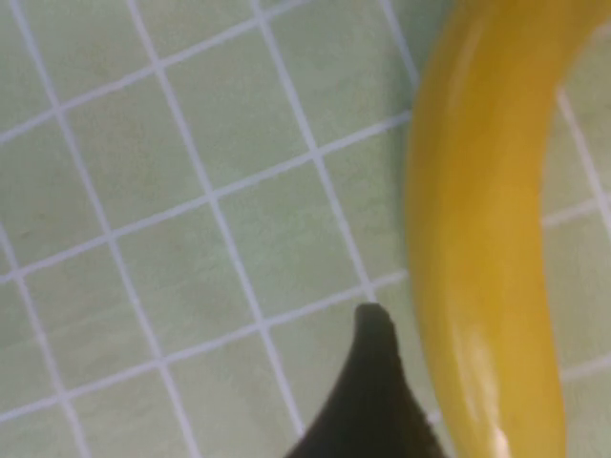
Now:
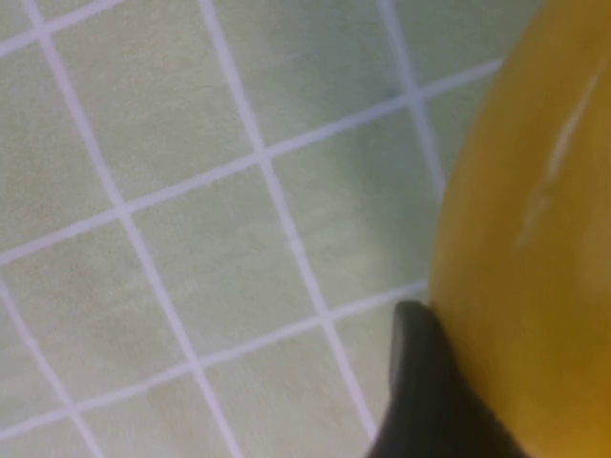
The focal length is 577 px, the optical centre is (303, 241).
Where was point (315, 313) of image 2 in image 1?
[359, 282]
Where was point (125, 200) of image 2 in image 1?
[213, 189]
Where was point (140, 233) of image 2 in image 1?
[222, 215]
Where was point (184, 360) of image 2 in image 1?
[253, 320]
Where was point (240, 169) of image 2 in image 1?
[299, 164]
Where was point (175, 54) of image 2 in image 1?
[253, 79]
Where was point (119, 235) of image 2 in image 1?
[207, 216]
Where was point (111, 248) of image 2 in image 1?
[200, 227]
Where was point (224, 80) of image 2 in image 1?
[289, 97]
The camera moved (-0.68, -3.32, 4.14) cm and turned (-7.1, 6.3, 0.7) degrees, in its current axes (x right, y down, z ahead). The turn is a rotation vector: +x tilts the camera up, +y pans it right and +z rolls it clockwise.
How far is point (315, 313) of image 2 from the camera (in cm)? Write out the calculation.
Match in image 1: (359, 282)
Lens distortion: small
Without the rotation = (359, 282) rotated by (7.1, -6.3, -0.7) degrees = (295, 210)
Shift in y = 210 - 313 = -103 px
Pixels from centre = 210 - 241 = -31 px
Depth = (focal length · move down - pixels from centre · move ahead) / shift = (577 · (-3.32) - (-31) · 4.14) / (-103) = (-1915.64 - (-128.34)) / (-103) = -1787.3 / (-103) = 17.4 cm
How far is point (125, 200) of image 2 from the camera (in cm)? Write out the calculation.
Match in image 1: (213, 189)
Lens distortion: small
Without the rotation = (213, 189) rotated by (7.1, -6.3, -0.7) degrees = (143, 115)
Shift in y = 115 - 200 = -85 px
Pixels from centre = 115 - 241 = -126 px
Depth = (focal length · move down - pixels from centre · move ahead) / shift = (577 · (-3.32) - (-126) · 4.14) / (-85) = (-1915.64 - (-521.64)) / (-85) = -1394 / (-85) = 16.4 cm
